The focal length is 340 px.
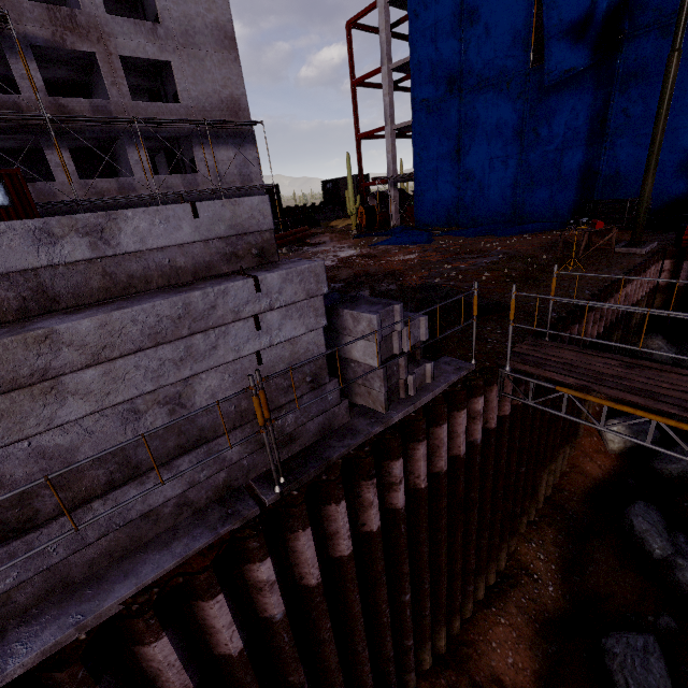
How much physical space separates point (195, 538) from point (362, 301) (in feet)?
11.1

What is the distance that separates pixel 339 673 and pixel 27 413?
17.4 ft

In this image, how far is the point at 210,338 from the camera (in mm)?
3277

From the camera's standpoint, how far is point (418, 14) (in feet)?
70.8

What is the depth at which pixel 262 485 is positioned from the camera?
387 cm

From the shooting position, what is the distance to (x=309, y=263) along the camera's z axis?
3838mm

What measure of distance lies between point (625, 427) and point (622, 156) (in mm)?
14138

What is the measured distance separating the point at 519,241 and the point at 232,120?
1939 centimetres

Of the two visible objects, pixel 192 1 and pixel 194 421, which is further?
pixel 192 1

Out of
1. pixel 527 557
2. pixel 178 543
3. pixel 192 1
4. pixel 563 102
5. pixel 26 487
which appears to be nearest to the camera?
pixel 26 487

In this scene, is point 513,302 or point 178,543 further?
point 513,302

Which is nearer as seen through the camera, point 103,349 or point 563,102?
point 103,349

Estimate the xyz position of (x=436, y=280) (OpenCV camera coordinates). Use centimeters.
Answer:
(310, -213, 1148)

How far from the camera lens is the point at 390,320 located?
4609mm

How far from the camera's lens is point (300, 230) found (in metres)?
27.1

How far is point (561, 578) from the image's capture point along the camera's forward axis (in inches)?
332

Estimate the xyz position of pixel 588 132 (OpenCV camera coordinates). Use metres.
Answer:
(12.21, -10.54, 17.17)

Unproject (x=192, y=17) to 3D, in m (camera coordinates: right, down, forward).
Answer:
(-9.35, -20.20, 21.30)

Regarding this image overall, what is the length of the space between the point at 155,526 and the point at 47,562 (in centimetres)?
80

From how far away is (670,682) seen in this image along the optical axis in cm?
645

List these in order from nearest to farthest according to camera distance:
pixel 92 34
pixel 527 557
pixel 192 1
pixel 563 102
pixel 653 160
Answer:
1. pixel 527 557
2. pixel 653 160
3. pixel 563 102
4. pixel 92 34
5. pixel 192 1

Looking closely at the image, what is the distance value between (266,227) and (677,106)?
2043cm

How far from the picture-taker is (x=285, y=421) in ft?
13.4
